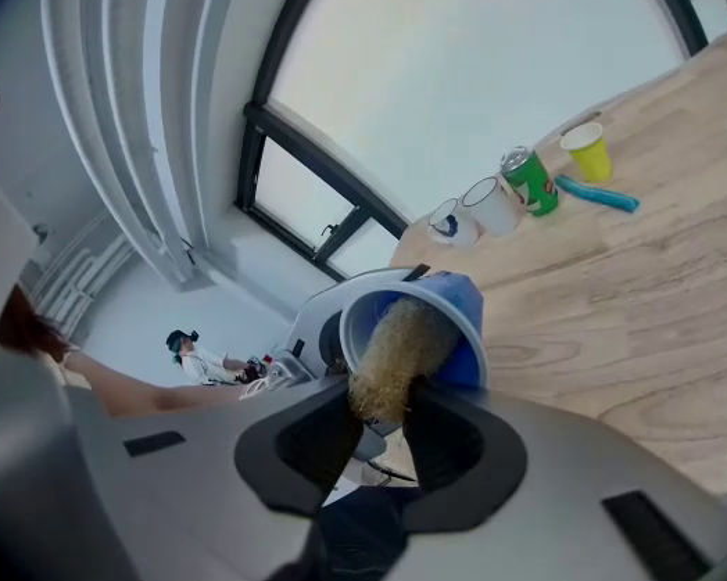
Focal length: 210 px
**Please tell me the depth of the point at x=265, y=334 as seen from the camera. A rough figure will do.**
Looks like 243 cm.

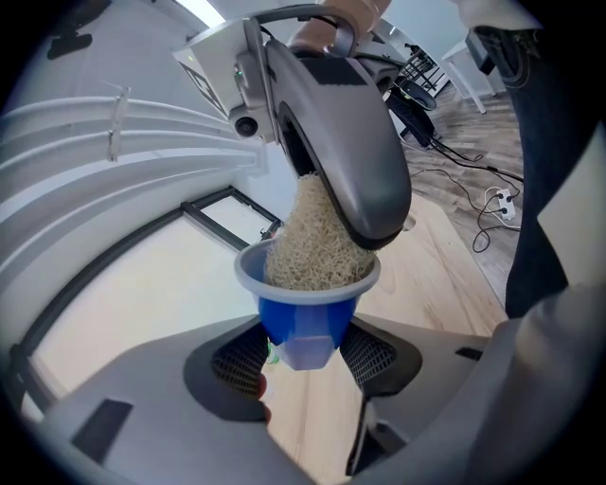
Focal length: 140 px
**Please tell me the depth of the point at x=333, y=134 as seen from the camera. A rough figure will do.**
Looks like 3 cm.

